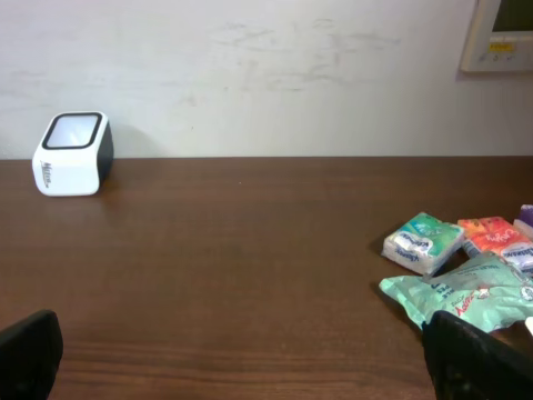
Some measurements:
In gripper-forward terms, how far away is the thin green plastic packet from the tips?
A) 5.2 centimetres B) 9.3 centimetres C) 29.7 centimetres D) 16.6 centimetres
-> D) 16.6 centimetres
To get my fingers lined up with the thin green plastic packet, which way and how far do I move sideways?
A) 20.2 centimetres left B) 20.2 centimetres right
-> B) 20.2 centimetres right
